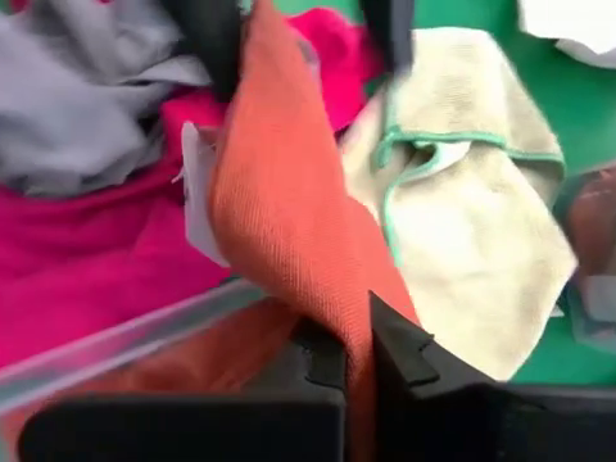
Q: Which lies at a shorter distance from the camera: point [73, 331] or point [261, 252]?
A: Point [261, 252].
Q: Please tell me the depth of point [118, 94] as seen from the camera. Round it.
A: About 0.21 meters.
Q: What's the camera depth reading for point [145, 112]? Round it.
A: About 0.21 meters.
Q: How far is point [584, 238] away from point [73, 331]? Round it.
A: About 0.35 meters.
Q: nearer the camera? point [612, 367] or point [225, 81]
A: Point [225, 81].
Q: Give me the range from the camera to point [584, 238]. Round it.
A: About 0.30 meters.
